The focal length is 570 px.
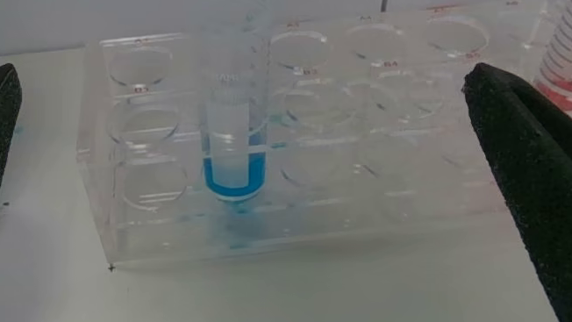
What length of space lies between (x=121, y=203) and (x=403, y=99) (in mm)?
139

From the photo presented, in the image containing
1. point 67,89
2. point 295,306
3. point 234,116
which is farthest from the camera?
point 67,89

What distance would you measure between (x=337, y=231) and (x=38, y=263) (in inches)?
5.68

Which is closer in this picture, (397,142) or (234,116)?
(234,116)

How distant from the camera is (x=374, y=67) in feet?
0.855

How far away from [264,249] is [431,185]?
8.5 cm

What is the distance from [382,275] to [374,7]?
201 millimetres

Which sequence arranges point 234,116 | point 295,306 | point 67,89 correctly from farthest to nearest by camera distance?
1. point 67,89
2. point 295,306
3. point 234,116

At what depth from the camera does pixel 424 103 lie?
0.906 ft

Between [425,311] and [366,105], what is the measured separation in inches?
3.56

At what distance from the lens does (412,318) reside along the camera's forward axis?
25.6cm

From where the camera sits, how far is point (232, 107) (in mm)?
214

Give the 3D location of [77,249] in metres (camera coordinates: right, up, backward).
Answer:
(-0.102, -0.044, -0.271)

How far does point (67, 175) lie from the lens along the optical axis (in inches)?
11.97

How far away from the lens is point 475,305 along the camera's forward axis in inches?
10.32

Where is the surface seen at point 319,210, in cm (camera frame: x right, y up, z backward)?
(1.5, -2.3, -28.1)

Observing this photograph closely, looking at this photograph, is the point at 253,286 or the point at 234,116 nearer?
the point at 234,116

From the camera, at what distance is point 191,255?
269 mm

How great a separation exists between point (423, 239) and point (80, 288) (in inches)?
6.35

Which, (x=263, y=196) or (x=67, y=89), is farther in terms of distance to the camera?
(x=67, y=89)

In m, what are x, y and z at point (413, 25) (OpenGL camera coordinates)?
(0.059, 0.065, -0.274)

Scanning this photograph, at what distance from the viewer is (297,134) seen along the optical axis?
0.787 ft

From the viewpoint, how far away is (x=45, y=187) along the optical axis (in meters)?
0.296
